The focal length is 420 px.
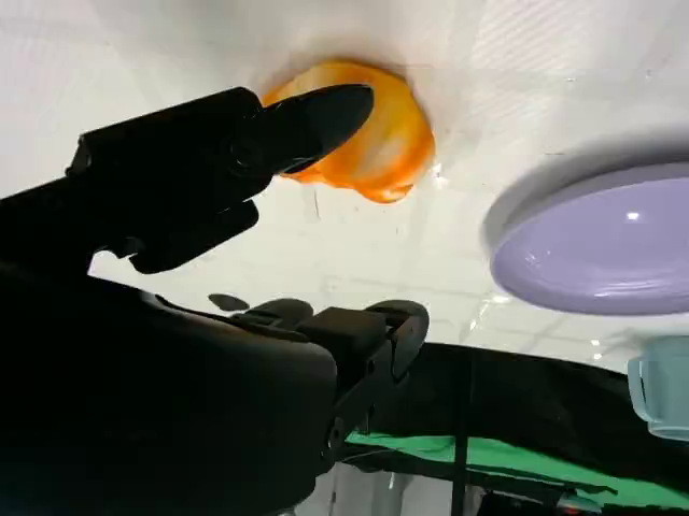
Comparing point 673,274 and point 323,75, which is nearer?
point 323,75

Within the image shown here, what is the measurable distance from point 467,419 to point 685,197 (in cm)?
68.5

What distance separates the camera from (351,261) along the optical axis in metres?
0.400

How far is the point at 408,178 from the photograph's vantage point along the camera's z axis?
0.750ft

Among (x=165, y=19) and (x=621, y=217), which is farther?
(x=621, y=217)

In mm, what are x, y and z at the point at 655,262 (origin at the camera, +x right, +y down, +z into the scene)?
(240, 0, 323)

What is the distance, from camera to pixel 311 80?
208 millimetres

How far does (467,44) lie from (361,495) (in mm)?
1831

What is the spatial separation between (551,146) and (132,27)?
0.768 feet

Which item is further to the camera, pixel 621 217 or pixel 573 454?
pixel 573 454

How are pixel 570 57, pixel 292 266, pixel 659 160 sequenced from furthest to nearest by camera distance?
pixel 292 266, pixel 659 160, pixel 570 57

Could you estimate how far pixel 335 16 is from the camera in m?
0.192

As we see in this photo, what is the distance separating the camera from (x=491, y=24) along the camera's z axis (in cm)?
18.4

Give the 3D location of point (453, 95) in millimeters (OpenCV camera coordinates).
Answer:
(57, -88, 219)

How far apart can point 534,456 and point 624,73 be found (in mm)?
844

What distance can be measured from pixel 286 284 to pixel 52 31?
302 millimetres

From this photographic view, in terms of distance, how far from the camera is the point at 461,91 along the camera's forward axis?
21.6 cm

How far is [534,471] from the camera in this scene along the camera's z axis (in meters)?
0.941

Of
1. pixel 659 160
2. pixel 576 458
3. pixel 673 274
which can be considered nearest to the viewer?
pixel 659 160

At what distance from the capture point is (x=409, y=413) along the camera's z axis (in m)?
0.851

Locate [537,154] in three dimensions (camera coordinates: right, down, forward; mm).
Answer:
(113, -64, 246)

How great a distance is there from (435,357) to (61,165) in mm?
749

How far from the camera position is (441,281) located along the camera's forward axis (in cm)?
40.6
